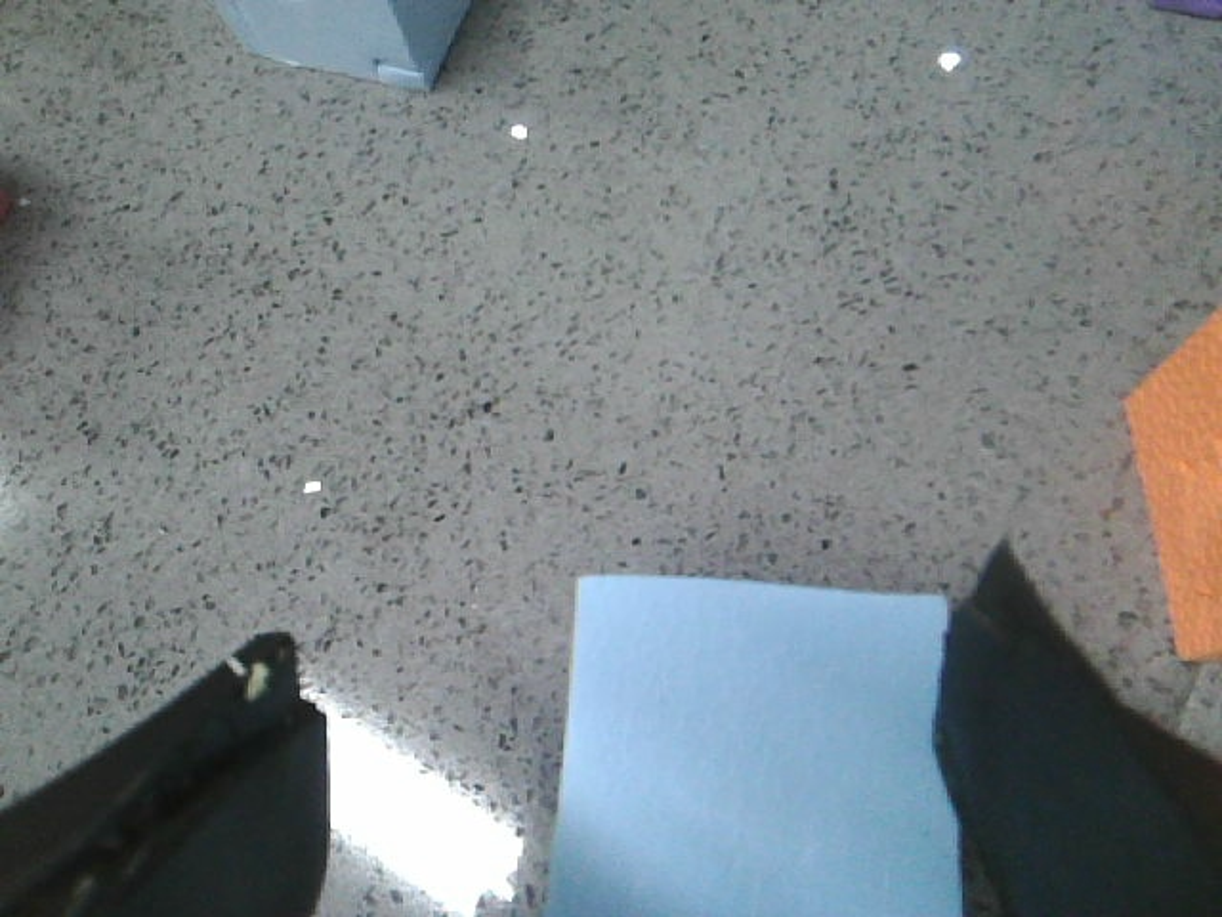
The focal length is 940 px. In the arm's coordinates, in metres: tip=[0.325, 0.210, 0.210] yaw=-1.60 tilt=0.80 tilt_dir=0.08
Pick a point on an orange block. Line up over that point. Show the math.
Orange block: pixel (1173, 409)
Spot straight below the gripper: (652, 730)
Error right in the image ≈ 0.107 m
Error up in the image ≈ 0.065 m
Image right, in the arm's axes = (cos(yaw), sin(yaw)) = (cos(-1.60), sin(-1.60)) = (-0.029, -1.000)
Image up, in the arm's axes = (-sin(yaw), cos(yaw)) = (1.000, -0.029)
Move = error right · image right + error up · image up = 0.107 · (-0.029, -1.000) + 0.065 · (1.000, -0.029) = (0.062, -0.109) m
Goal = tip + move = (0.325, 0.210) + (0.062, -0.109) = (0.387, 0.101) m
Distance to move = √(0.062² + (-0.109)²) = 0.125 m
Lined up before the move (within 0.02 m)? 0.125 ≥ 0.02, so no
